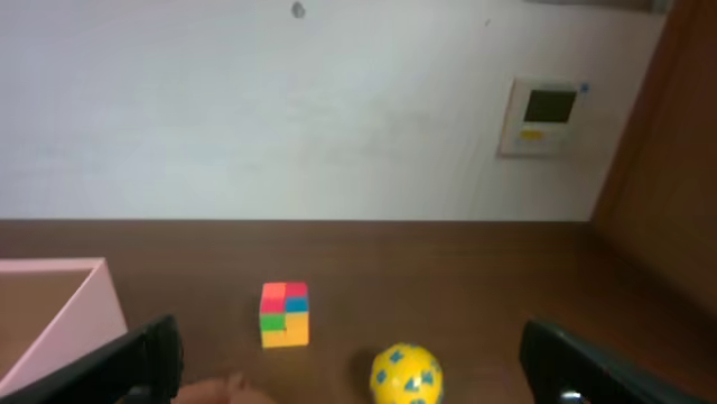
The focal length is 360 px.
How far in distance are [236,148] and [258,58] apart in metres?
0.143

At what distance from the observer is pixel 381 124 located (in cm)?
58.7

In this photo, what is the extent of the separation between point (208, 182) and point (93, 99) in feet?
0.645

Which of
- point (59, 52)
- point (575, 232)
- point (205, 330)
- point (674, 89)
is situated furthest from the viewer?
point (575, 232)

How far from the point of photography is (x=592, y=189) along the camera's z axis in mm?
689

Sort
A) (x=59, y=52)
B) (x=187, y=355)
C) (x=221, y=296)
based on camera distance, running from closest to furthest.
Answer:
1. (x=187, y=355)
2. (x=221, y=296)
3. (x=59, y=52)

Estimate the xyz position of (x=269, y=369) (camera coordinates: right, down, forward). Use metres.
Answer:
(-0.087, 0.172, 0.369)

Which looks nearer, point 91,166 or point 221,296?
point 221,296

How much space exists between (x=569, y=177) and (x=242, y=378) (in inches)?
25.50

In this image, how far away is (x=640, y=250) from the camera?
612mm

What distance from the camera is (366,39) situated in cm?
52.8

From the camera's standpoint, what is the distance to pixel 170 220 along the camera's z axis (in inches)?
24.11

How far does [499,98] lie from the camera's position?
1.937 feet

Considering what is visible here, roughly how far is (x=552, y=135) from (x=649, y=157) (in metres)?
0.155

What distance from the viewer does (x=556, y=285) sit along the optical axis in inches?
20.68

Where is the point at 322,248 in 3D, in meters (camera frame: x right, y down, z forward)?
(-0.052, 0.075, 0.570)

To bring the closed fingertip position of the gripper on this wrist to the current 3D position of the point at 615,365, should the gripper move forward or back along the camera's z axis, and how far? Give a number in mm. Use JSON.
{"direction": "back", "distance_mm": 28}

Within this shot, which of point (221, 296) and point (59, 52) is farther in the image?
point (59, 52)

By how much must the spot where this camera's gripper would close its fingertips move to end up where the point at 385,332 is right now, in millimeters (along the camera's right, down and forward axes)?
(36, 119, 329)

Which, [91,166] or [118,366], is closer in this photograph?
[118,366]

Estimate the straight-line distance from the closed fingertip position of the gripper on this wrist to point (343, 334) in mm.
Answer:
343

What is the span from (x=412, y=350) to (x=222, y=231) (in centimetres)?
39.0

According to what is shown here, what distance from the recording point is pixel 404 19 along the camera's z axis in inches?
20.56

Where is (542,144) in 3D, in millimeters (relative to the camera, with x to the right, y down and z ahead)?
(327, -98, 631)

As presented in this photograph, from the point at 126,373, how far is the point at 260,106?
1.717 feet

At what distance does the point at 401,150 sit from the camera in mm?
611

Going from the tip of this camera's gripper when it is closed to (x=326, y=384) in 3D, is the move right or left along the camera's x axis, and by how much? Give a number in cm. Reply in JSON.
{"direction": "left", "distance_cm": 2.8}
